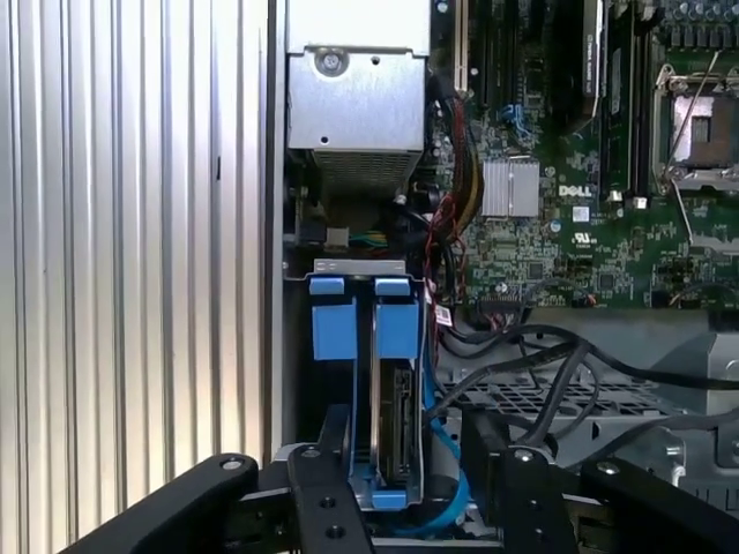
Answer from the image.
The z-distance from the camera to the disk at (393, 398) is 22.6 centimetres.
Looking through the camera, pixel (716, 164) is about 36.1 centimetres away.
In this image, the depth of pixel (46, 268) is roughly 35.4 centimetres.
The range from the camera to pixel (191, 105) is 36.1 centimetres.
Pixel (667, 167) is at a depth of 35.7 centimetres.
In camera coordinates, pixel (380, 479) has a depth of 22.8 centimetres.
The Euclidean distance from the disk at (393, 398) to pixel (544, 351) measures 19.1 centimetres.
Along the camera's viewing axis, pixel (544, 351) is 36.7 centimetres out.
